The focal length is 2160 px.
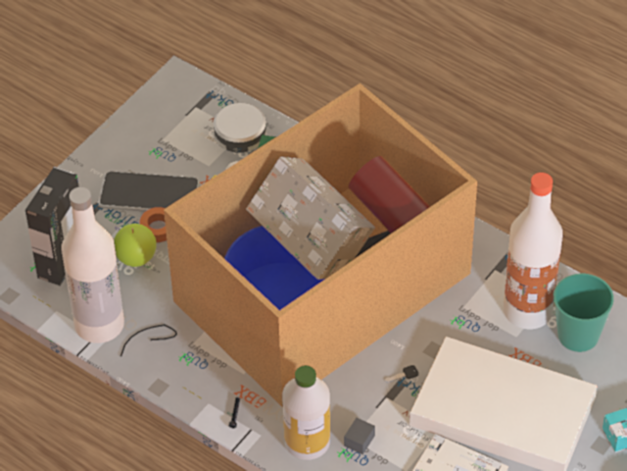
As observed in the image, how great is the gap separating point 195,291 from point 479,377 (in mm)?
440

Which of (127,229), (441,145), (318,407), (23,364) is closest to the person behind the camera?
(318,407)

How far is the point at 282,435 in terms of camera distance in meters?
3.15

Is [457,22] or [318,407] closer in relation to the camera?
[318,407]

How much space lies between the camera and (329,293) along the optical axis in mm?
3066

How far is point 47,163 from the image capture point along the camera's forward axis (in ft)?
14.91

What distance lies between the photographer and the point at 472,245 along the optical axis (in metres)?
3.37

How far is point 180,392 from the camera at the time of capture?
3199 millimetres

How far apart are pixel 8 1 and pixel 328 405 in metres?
2.08

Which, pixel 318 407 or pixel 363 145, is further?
pixel 363 145

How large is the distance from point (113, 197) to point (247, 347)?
41.1cm

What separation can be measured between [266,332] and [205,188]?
0.24 m

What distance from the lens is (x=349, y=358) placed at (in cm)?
322.9

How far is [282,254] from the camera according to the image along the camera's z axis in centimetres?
332.6

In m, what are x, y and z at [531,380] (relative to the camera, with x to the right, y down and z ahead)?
(0.320, 0.212, 3.162)

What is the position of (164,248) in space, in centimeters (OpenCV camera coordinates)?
(-23.4, 2.1, 337.1)

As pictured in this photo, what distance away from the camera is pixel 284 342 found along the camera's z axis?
10.052 ft
